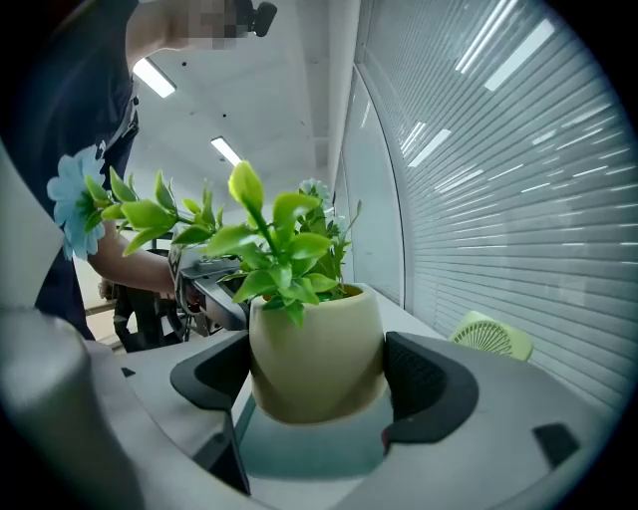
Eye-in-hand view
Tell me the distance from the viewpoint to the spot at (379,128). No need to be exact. 63 centimeters
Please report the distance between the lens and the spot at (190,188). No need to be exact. 257 centimeters
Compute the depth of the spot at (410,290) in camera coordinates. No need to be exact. 57 centimeters
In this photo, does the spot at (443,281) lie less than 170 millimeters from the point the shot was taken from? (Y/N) N
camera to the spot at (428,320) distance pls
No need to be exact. 46 centimeters
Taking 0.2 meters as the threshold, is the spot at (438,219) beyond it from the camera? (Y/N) Y
